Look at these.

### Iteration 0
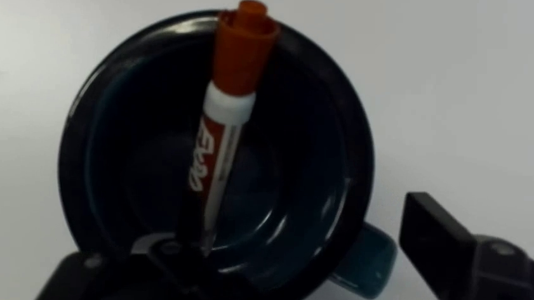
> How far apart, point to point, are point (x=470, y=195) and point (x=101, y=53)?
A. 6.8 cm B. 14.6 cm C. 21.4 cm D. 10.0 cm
C

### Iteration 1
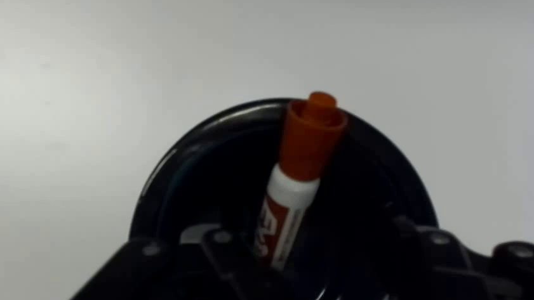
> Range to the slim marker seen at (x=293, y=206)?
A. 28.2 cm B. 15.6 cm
B
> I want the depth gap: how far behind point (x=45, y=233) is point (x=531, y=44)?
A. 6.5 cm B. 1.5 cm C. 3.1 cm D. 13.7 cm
A
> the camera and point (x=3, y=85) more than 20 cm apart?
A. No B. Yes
B
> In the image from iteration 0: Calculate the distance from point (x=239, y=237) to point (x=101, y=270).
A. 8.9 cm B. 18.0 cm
A
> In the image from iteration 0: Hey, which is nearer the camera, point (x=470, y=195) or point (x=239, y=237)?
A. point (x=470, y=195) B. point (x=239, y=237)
B
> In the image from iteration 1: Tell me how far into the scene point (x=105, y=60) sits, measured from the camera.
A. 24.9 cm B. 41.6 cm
A
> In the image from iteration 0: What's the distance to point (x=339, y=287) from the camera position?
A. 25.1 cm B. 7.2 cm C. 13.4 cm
A
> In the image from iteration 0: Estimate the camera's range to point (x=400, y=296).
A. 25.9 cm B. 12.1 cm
A
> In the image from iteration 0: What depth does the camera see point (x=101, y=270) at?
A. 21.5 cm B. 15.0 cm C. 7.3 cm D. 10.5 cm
D
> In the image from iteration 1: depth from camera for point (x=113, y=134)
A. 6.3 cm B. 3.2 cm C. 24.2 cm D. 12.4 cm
C
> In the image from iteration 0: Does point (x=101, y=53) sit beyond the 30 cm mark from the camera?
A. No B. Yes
A
